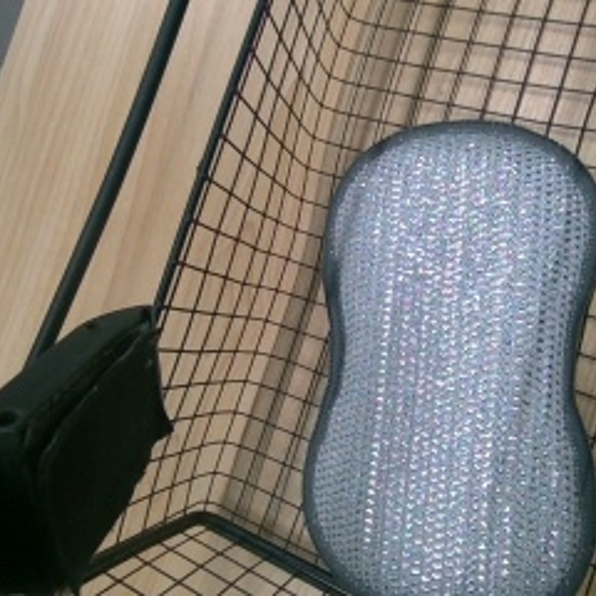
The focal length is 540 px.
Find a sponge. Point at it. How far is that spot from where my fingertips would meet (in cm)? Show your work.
Where the fingertips would meet: pixel (381, 334), depth ≈ 11.4 cm
Sponge: pixel (460, 361), depth ≈ 18.2 cm
Forward = object depth - fingertip depth = 18.2 - 11.4 = 6.8 cm
Right of the fingertips ≈ 3.3 cm
Down from the fingertips ≈ 1.4 cm
Distance = sqrt(forward^2 + right^2 + down^2) = sqrt(6.8^2 + 3.3^2 + 1.4^2) = 7.7 cm
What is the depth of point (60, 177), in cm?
28.0
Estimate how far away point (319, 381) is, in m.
0.220
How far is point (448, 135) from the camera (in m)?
0.193
